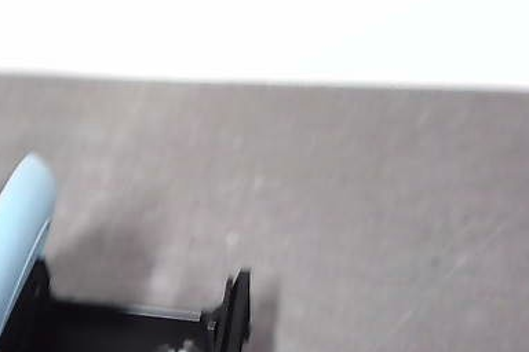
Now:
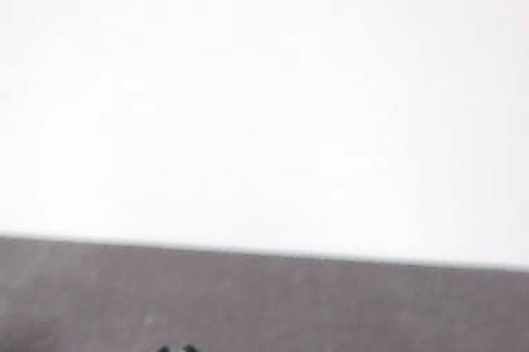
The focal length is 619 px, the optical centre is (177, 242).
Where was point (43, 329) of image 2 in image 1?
[151, 197]
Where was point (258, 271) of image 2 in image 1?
[376, 112]
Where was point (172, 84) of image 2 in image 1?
out of view
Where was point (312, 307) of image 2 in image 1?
[436, 160]
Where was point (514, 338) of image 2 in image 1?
out of view
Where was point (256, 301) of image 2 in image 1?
[374, 155]
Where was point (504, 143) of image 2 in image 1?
out of view
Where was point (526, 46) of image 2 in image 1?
out of view
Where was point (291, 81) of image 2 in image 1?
out of view
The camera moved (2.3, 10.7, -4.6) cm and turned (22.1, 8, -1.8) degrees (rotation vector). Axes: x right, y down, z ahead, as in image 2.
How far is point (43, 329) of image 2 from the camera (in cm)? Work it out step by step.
Match in image 1: (151, 197)
Lens distortion: small
With the camera's turn undone = (151, 197) rotated by (-22.1, -8, 1.8) degrees = (56, 442)
Parallax in y = 442 - 329 = 113 px
Pixels from centre = 442 - 242 = 200 px
Depth = (focal length * move down - pixels from centre * move ahead) / parallax = (619 * 10.7 - 200 * (-4.6)) / 113 = (6623.3 - (-920)) / 113 = 7543.3 / 113 = 66.8 cm
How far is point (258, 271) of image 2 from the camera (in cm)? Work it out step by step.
Match in image 1: (376, 112)
Lens distortion: small
With the camera's turn undone = (376, 112) rotated by (-22.1, -8, 1.8) degrees = (283, 359)
Parallax in y = 359 - 271 = 88 px
Pixels from centre = 359 - 242 = 117 px
Depth = (focal length * move down - pixels from centre * move ahead) / parallax = (619 * 10.7 - 117 * (-4.6)) / 88 = (6623.3 - (-538.2)) / 88 = 7161.5 / 88 = 81.4 cm
